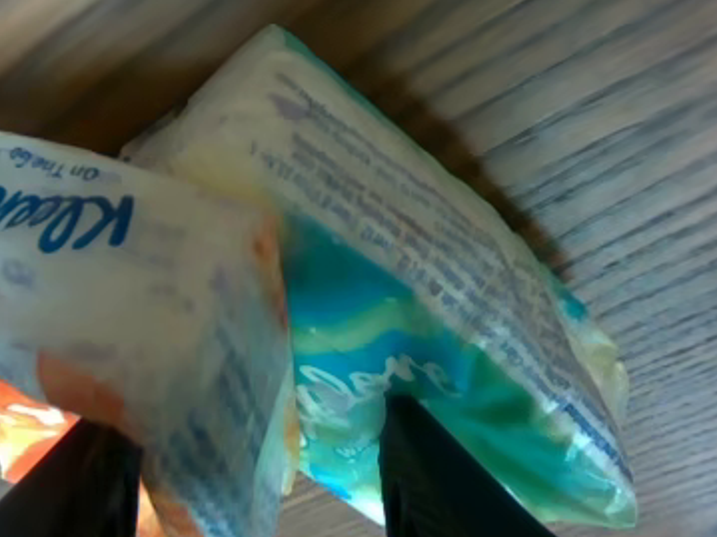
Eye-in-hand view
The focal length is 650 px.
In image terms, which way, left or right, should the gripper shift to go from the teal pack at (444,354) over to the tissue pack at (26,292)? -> left
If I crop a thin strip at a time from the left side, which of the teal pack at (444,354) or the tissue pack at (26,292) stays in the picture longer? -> the teal pack
